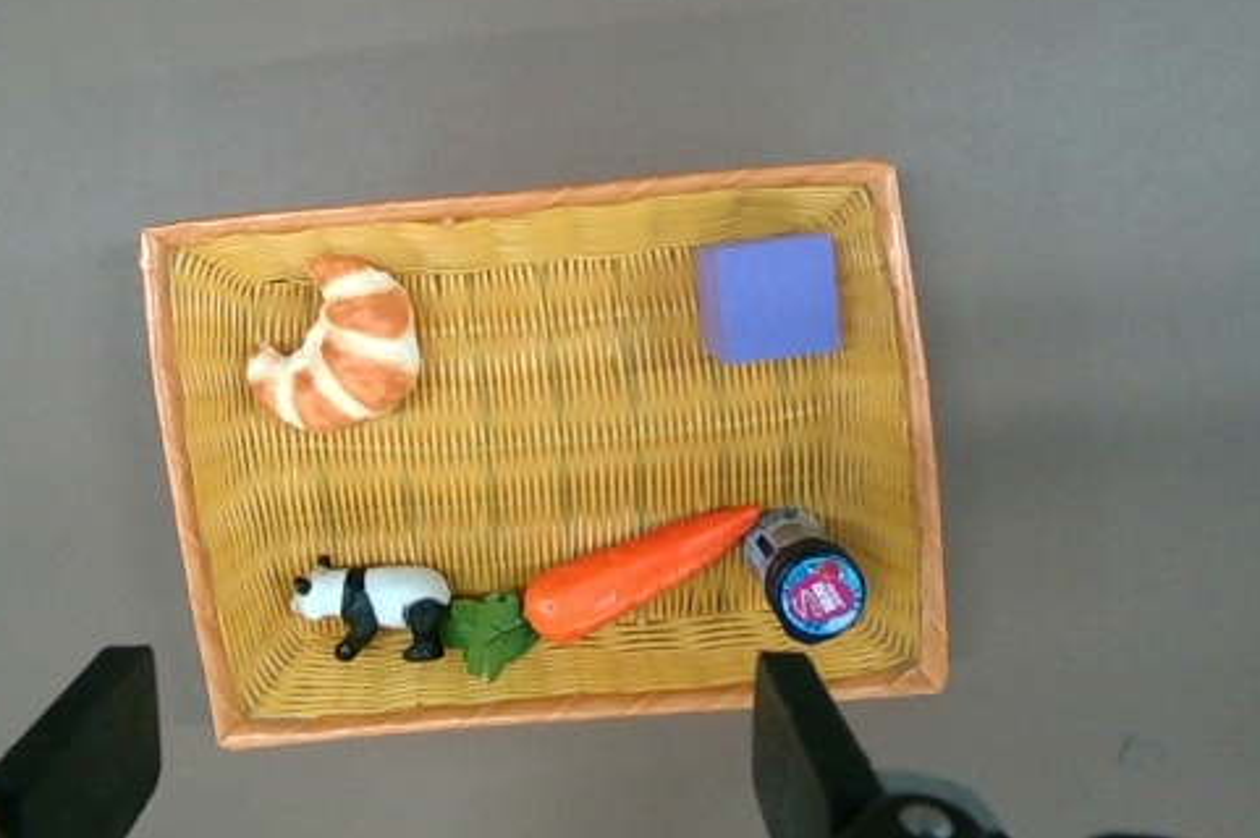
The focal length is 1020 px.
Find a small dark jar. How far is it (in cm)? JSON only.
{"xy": [813, 582], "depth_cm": 50.6}
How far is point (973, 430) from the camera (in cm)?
59.2
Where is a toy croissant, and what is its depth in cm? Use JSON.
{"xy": [341, 346], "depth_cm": 54.3}
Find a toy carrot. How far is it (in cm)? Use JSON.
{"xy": [640, 572], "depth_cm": 56.6}
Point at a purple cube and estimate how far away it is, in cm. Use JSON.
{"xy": [771, 299], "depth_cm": 52.0}
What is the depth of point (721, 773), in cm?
60.9
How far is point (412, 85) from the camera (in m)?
0.58
